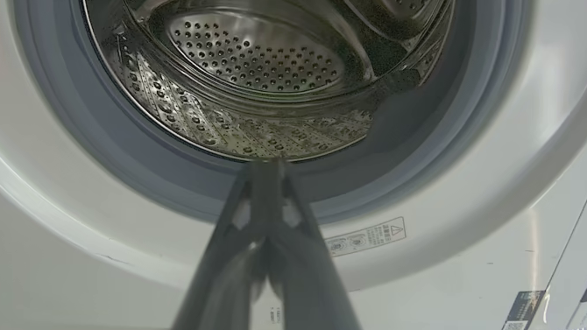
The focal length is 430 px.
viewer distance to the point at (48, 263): 412 mm.
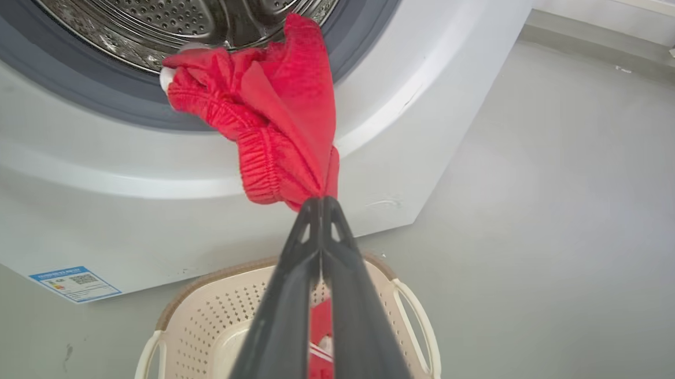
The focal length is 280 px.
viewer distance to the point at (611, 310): 524 mm.
